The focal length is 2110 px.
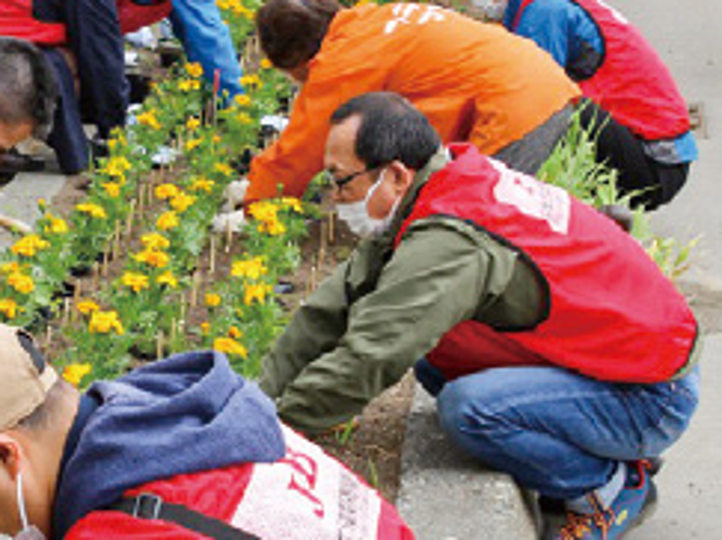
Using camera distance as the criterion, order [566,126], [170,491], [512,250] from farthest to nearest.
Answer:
[566,126] > [512,250] > [170,491]

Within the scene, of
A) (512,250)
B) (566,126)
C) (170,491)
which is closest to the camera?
(170,491)

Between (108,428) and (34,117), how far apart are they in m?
2.25

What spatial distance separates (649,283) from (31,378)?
2581mm

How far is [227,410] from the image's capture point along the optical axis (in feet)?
9.43

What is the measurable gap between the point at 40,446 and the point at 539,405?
2.40 meters

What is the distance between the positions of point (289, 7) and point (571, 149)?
1248mm

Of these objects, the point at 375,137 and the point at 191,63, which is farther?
the point at 191,63

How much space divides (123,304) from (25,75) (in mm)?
860

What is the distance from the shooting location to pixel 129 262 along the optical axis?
6710 mm

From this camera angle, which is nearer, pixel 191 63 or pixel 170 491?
pixel 170 491

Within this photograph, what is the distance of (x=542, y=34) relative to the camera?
769cm

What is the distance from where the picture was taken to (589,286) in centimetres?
504

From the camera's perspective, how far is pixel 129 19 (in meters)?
7.78

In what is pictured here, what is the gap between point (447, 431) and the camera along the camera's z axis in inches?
208

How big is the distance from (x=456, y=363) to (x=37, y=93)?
1255mm

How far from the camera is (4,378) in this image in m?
2.81

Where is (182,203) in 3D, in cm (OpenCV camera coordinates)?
(-53, -20, 624)

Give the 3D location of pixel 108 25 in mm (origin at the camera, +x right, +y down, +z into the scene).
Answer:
(-870, -847, 7233)

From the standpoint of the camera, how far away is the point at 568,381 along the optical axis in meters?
5.13

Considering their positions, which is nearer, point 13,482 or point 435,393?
point 13,482

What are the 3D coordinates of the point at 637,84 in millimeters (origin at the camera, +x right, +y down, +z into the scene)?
(1001, -677, 7787)

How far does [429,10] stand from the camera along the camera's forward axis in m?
6.76
